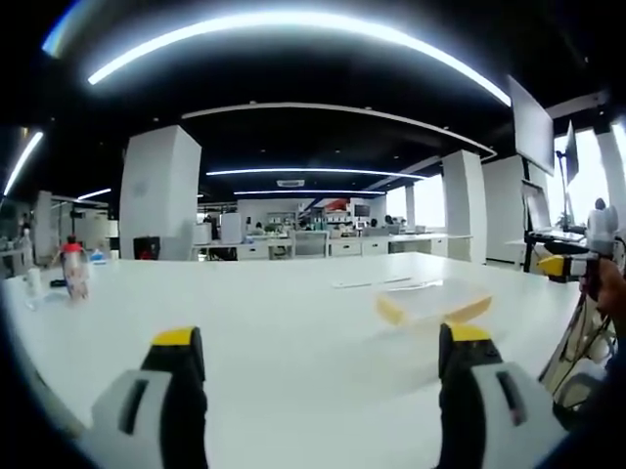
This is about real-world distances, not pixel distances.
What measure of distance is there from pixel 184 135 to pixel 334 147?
9.831 ft

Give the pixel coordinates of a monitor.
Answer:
(532,123)

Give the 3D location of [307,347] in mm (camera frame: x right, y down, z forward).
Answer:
(-16, 177, 286)

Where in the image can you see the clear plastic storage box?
(430,301)

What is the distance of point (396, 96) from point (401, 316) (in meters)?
3.224

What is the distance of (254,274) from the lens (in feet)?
2.716

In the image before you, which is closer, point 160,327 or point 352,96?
point 160,327

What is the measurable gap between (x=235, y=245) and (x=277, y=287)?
1.934 m

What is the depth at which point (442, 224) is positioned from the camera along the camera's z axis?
17.333 ft

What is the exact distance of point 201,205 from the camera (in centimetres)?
528.4

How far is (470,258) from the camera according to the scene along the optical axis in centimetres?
346.8

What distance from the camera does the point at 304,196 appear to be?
5.717m

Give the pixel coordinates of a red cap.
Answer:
(72, 248)

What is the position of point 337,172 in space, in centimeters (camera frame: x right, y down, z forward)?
(54.9, -166.3, 540.4)

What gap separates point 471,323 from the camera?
0.281m

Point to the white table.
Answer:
(293, 323)

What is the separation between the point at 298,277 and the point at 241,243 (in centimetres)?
189.1

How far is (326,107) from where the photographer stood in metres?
2.601

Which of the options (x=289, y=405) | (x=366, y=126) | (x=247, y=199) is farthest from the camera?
(x=247, y=199)

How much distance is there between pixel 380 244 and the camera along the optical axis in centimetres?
266.8
